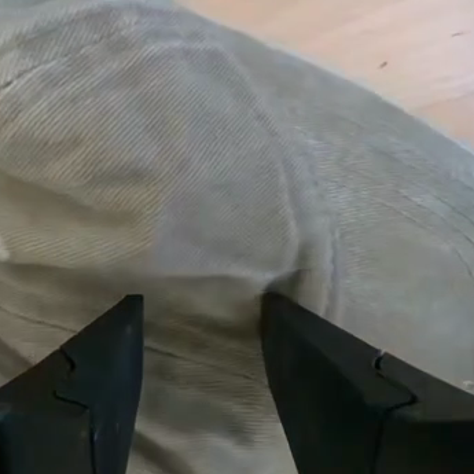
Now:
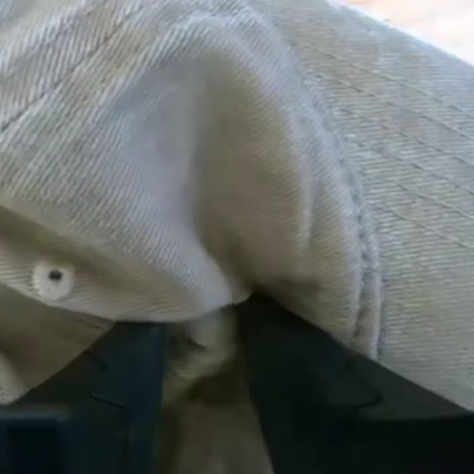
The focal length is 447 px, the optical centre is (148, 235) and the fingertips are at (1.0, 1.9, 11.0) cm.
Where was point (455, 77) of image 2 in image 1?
[357, 95]
